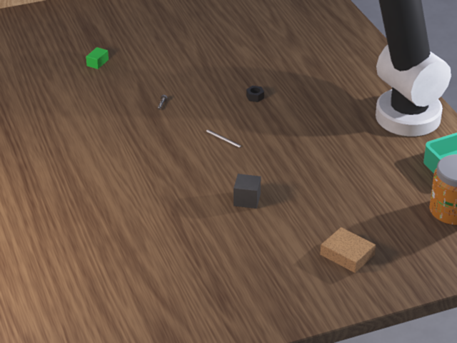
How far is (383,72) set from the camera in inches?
86.77

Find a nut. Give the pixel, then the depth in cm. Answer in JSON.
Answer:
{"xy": [255, 93], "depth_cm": 230.8}

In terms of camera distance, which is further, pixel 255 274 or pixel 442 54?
pixel 442 54

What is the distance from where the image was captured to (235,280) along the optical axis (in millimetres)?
1905

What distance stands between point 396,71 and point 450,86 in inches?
76.76

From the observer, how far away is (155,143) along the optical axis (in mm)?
2206

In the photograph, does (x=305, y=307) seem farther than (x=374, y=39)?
No

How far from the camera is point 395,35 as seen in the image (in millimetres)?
2095

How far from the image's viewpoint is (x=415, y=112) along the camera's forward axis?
2.216 metres

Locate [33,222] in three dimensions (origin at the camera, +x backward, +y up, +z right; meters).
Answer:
(-2.022, -0.089, -0.341)

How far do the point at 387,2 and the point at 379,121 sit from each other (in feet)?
0.939

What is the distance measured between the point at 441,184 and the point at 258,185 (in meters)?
0.318

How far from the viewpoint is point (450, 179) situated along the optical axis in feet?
6.427

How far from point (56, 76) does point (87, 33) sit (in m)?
0.178

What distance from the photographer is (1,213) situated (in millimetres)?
2042

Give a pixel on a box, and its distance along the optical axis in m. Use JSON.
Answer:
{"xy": [348, 249], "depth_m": 1.929}

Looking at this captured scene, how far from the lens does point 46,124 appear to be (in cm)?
225.5

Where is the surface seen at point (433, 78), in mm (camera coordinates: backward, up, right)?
(-2161, 175, 385)

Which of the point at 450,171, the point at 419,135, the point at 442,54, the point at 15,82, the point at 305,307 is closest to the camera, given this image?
the point at 305,307
